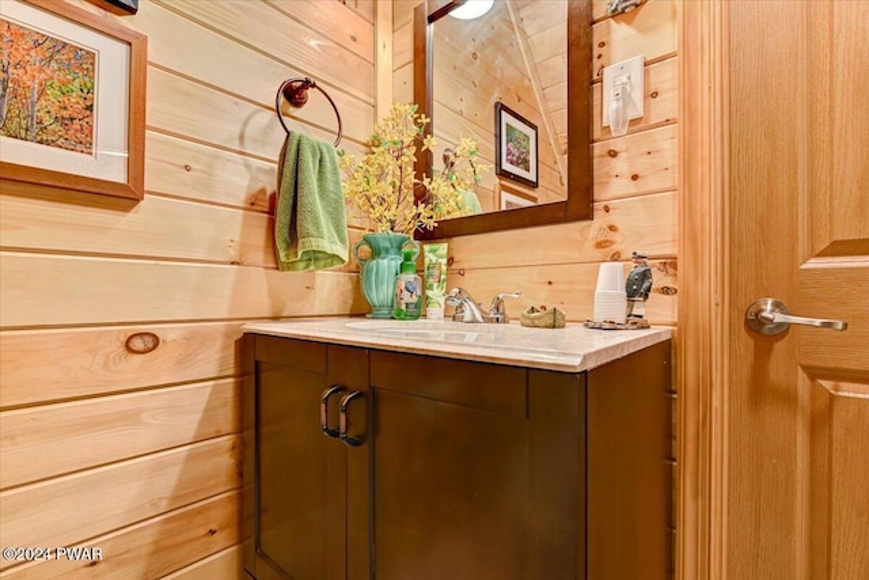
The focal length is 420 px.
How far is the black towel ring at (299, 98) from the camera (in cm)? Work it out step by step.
Opposite edges: (283, 81), (337, 147)
Real size ≈ 24.5 cm
Size in the image = √((337 − 283)² + (147 − 81)²) = 85 px
Depth = focal length × real size ÷ size in the image = 420 × 24.5 ÷ 85 = 121.1 cm
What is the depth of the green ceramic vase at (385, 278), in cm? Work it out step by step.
Opposite edges: (385, 232), (385, 318)
Real size ≈ 25.8 cm
Size in the image = 318 − 232 = 86 px
Depth = focal length × real size ÷ size in the image = 420 × 25.8 ÷ 86 = 126.0 cm
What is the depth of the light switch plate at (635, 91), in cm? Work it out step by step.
Opposite edges: (632, 56), (631, 120)
Real size ≈ 14.4 cm
Size in the image = √((632 − 631)² + (120 − 56)²) = 64 px
Depth = focal length × real size ÷ size in the image = 420 × 14.4 ÷ 64 = 94.5 cm
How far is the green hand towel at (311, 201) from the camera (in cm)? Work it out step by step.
Opposite edges: (312, 137), (311, 271)
Real size ≈ 35.1 cm
Size in the image = √((312 − 311)² + (271 − 137)²) = 134 px
Depth = focal length × real size ÷ size in the image = 420 × 35.1 ÷ 134 = 110.0 cm
